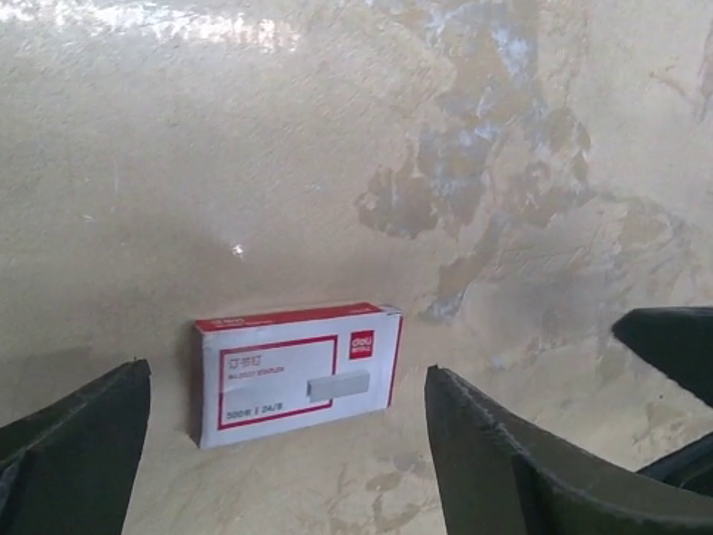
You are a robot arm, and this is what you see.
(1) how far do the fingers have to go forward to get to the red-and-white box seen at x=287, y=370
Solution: 0.9 in from the fingertips.
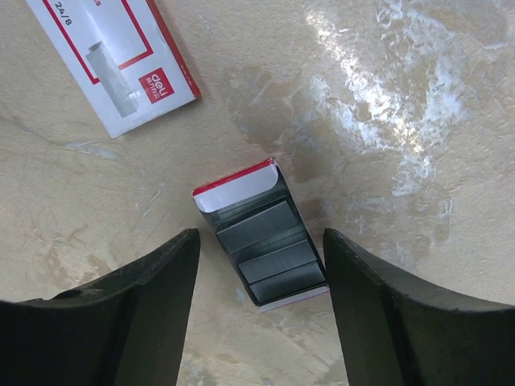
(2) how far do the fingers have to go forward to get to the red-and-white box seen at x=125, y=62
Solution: 1.1 in from the fingertips.
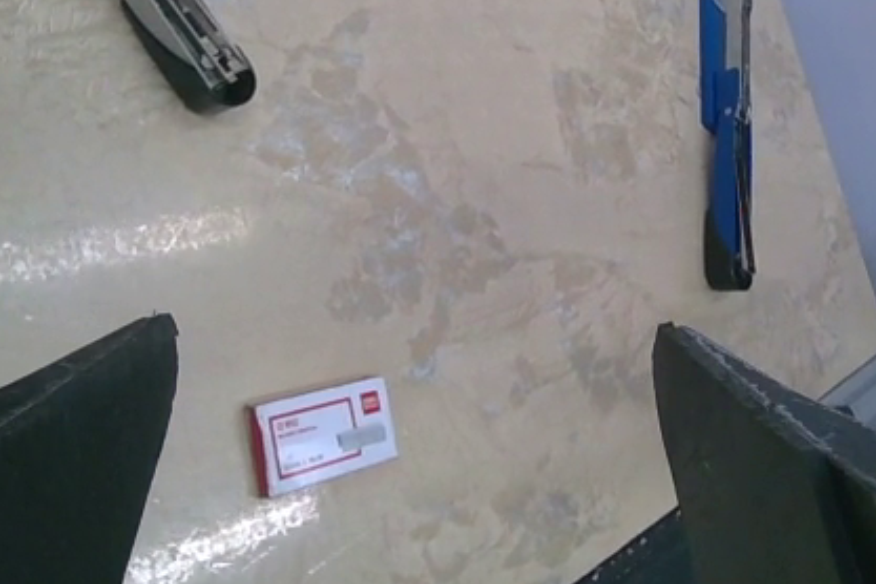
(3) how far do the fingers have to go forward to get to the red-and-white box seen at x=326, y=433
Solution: 3.3 in from the fingertips.
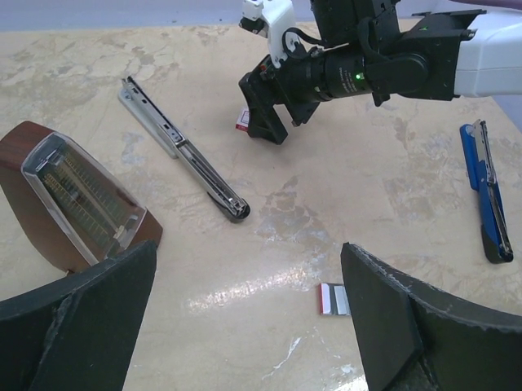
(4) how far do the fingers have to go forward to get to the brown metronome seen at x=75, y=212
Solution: 3.0 in from the fingertips.
